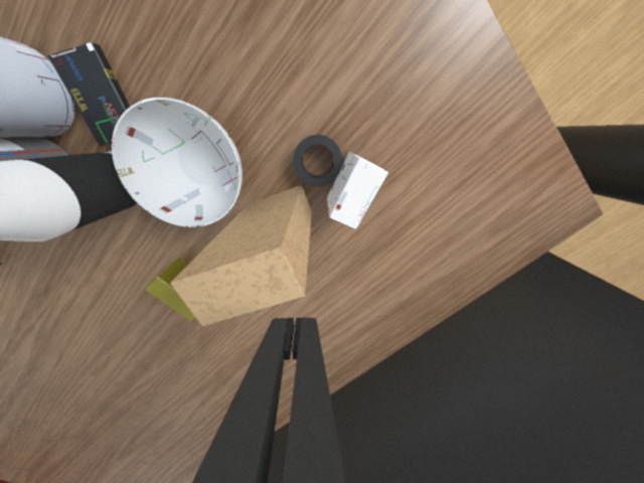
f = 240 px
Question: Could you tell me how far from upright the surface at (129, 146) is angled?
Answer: 21°

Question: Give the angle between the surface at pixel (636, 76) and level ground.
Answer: 0°

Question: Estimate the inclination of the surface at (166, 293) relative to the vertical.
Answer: 90°

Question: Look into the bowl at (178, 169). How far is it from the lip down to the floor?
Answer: 4.5cm

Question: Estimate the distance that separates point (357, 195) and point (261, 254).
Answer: 10.6cm

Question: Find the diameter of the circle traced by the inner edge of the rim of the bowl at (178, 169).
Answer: 10.4cm

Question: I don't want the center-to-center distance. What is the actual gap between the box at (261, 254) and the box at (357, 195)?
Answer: 2.2cm

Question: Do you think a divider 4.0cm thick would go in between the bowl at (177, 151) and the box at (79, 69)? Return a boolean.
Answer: false

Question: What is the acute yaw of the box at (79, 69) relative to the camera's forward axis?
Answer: 11°

